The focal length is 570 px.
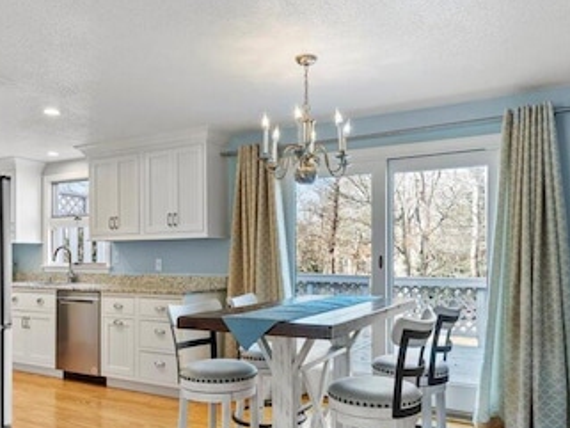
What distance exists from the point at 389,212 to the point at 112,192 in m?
2.79

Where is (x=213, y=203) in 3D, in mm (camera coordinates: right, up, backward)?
(-651, 87, -5158)

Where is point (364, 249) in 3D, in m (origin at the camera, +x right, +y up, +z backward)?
(0.65, -0.30, -4.68)

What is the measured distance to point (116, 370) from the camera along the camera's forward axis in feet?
17.1

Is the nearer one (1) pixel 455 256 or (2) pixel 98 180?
(1) pixel 455 256

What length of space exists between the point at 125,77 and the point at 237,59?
798 mm

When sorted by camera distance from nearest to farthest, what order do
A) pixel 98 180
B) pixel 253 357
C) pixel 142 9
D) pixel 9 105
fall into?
pixel 142 9 < pixel 253 357 < pixel 9 105 < pixel 98 180

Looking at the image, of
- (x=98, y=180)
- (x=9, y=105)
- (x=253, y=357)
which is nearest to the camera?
(x=253, y=357)

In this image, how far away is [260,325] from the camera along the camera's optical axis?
95.0 inches

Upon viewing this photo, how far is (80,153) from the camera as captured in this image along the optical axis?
6.22m

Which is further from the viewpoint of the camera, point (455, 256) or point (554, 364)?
point (455, 256)

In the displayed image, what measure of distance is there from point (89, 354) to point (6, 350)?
1.66 m

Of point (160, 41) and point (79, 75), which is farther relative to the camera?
point (79, 75)

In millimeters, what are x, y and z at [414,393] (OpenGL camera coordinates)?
(564, -785, -2428)

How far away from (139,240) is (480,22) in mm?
3924

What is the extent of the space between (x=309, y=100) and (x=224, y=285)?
2021mm

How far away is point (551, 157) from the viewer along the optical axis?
12.4 feet

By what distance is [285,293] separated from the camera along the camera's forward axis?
478 cm

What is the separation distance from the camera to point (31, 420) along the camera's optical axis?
13.6 feet

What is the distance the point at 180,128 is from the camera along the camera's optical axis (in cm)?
509

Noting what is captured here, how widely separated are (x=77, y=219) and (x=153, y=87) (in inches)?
127

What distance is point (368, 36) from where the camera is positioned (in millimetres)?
2985

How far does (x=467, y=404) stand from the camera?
13.7ft
